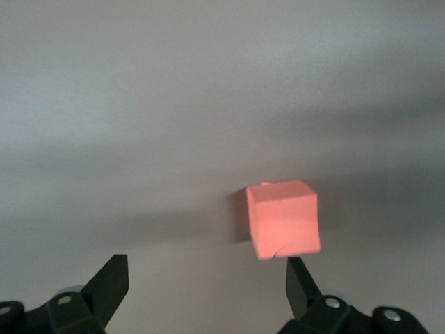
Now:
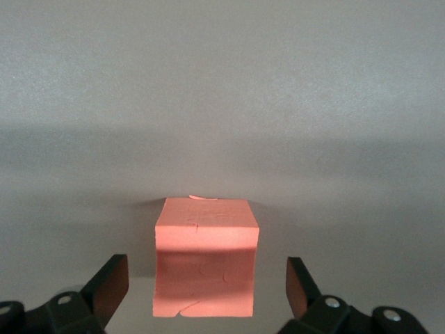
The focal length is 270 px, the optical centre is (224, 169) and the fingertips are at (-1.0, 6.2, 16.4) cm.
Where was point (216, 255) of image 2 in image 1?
[293, 215]
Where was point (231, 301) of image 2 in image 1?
[306, 243]
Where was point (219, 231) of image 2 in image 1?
[293, 200]
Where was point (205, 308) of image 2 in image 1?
[290, 249]
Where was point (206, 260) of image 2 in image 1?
[287, 219]
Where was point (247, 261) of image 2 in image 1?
[312, 217]
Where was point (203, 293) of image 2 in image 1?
[287, 240]
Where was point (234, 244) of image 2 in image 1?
[303, 207]
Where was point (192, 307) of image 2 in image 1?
[282, 249]
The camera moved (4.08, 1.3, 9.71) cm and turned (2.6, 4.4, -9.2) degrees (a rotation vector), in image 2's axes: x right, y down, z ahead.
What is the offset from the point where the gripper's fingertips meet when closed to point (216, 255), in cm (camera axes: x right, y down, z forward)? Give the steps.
Same point in image 1: (293, 215)
Lens distortion: small
With the camera's turn undone = (293, 215) rotated by (-2.6, -4.4, 9.2) degrees = (263, 236)
Parallax in x = 263 - 216 = 47 px
Pixels from centre = 263 - 224 = 39 px
Depth = (focal length * move right - pixels from centre * move ahead) / parallax = (270 * 4.08 - 39 * 9.71) / 47 = (1101.6 - 378.69) / 47 = 722.91 / 47 = 15.4 cm
Right of the camera = (x - centre x) * depth / focal length = (216 - 224) * 15.4 / 270 = -0.5 cm
Down from the camera = (y - centre y) * depth / focal length = (255 - 169) * 15.4 / 270 = 4.9 cm
From the fingertips = (right, down, depth) - fingertips = (-0.5, 4.9, 15.4) - (-1.0, 6.2, 16.4) = (0.5, -1.3, -1.0) cm
Between the fingers? maybe
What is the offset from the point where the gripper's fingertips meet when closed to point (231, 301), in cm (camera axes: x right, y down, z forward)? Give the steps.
Same point in image 1: (306, 243)
Lens distortion: small
With the camera's turn undone = (306, 243) rotated by (-2.6, -4.4, 9.2) degrees = (271, 265)
Parallax in x = 271 - 231 = 40 px
Pixels from centre = 271 - 224 = 47 px
Depth = (focal length * move right - pixels from centre * move ahead) / parallax = (270 * 4.08 - 47 * 9.71) / 40 = (1101.6 - 456.37) / 40 = 645.23 / 40 = 16.1 cm
Right of the camera = (x - centre x) * depth / focal length = (231 - 224) * 16.1 / 270 = 0.4 cm
Down from the camera = (y - centre y) * depth / focal length = (301 - 169) * 16.1 / 270 = 7.9 cm
From the fingertips = (right, down, depth) - fingertips = (0.4, 7.9, 16.1) - (-1.0, 6.2, 16.4) = (1.4, 1.7, -0.3) cm
Between the fingers? maybe
